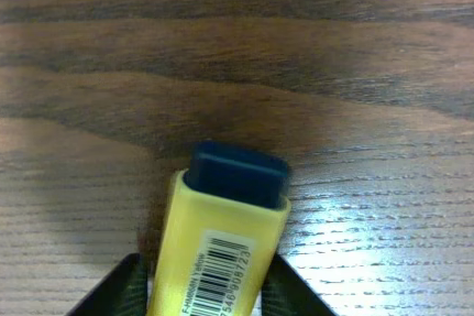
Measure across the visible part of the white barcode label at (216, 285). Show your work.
Actual size ≈ 1.2 cm
Edge pixels: (190, 277), (239, 292)
Size in pixels = √((239 − 190)² + (292 − 277)²) = 51 px
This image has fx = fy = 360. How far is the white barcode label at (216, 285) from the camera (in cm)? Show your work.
Distance from the camera = focal length × actual size / size in pixels = 360 × 1.2 / 51 = 8.5 cm
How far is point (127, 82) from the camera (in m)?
0.081
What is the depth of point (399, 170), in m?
0.084
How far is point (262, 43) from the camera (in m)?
0.076
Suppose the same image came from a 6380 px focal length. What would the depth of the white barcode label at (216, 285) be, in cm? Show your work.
Distance from the camera = focal length × actual size / size in pixels = 6380 × 1.2 / 51 = 150.1 cm
